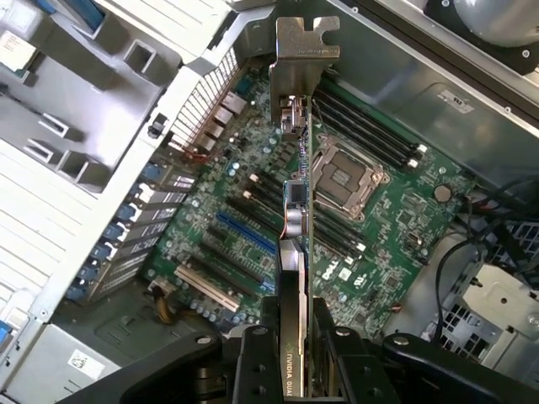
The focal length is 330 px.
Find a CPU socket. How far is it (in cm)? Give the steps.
Location: (347, 176)
Endpoints: (328, 207), (360, 152)
Apparent span = sqrt((360 - 328)^2 + (207 - 152)^2) = 64 px
Physical span: about 7.5 cm
Distance from the camera = focal length * physical span / apparent span = 330 * 7.5 / 64 = 38.7 cm
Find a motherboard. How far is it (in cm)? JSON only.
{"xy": [392, 194], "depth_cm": 39.8}
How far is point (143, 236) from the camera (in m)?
0.339
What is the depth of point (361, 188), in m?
0.394
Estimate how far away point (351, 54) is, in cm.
32.2
